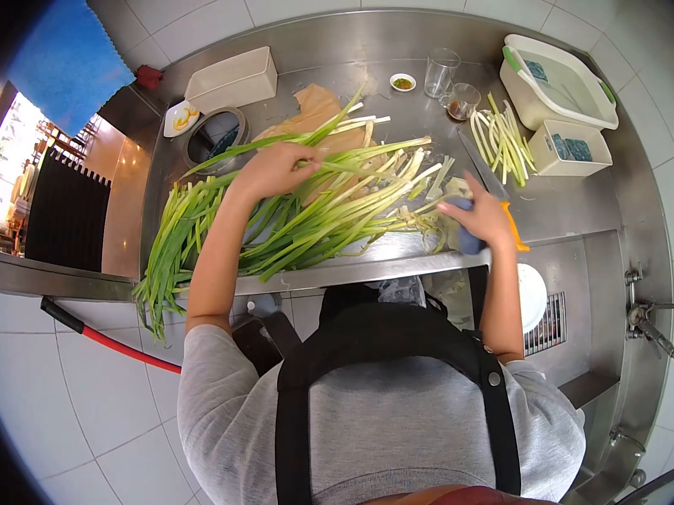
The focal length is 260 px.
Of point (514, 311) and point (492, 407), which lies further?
point (514, 311)

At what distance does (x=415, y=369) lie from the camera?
0.234 m

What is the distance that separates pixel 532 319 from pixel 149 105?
4.819 feet

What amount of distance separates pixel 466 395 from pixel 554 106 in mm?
660

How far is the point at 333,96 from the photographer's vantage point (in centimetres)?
62.1

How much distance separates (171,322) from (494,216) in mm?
892

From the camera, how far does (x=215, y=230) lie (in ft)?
1.034

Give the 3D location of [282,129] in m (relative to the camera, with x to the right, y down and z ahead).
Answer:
(-0.147, -0.316, 0.606)

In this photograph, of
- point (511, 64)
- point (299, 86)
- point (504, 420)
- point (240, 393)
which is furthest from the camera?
point (299, 86)

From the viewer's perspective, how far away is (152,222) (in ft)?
2.056

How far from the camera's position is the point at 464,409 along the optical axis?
173mm

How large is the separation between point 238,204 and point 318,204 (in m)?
0.283

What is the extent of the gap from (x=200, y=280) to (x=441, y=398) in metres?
0.324

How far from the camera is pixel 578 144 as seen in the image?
471 mm

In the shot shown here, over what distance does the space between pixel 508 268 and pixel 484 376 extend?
18.7cm

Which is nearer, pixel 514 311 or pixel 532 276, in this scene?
pixel 514 311

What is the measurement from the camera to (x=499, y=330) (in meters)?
0.327

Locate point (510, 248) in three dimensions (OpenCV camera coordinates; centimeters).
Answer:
(25.4, -0.6, 32.0)

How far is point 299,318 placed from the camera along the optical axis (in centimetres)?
135.6

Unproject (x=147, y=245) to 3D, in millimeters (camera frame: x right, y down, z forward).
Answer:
(-544, -20, 596)

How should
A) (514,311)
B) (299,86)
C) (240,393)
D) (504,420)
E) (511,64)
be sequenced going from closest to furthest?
(504,420) → (240,393) → (514,311) → (511,64) → (299,86)

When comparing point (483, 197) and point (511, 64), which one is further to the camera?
point (511, 64)

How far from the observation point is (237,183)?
307mm
